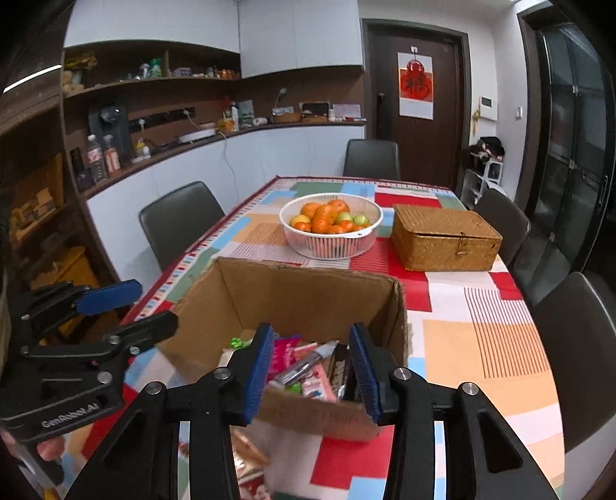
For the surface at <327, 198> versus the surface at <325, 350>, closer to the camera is the surface at <325, 350>.
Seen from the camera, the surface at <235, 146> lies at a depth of 1.52 metres.
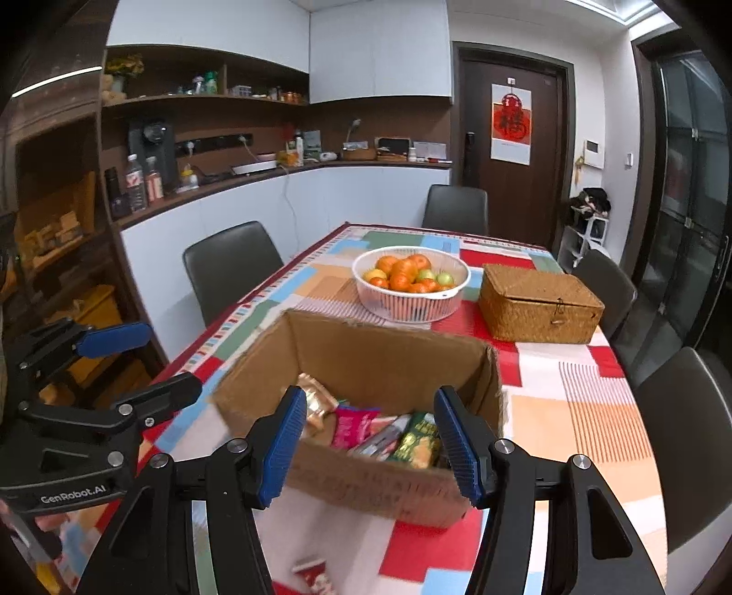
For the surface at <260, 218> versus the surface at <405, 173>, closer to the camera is the surface at <260, 218>.
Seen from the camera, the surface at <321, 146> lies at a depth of 2.05 metres.
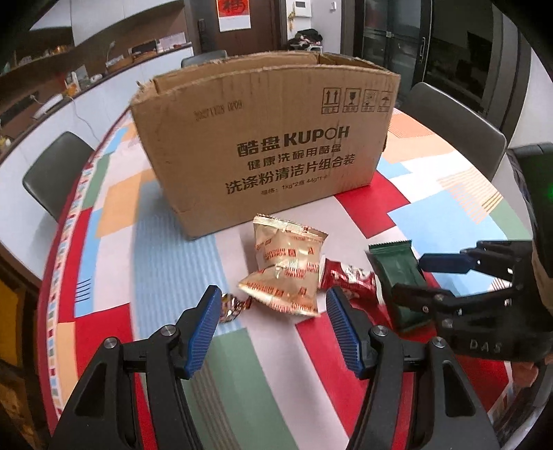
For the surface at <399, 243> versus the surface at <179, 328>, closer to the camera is the surface at <179, 328>.
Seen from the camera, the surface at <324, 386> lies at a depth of 0.13 metres.
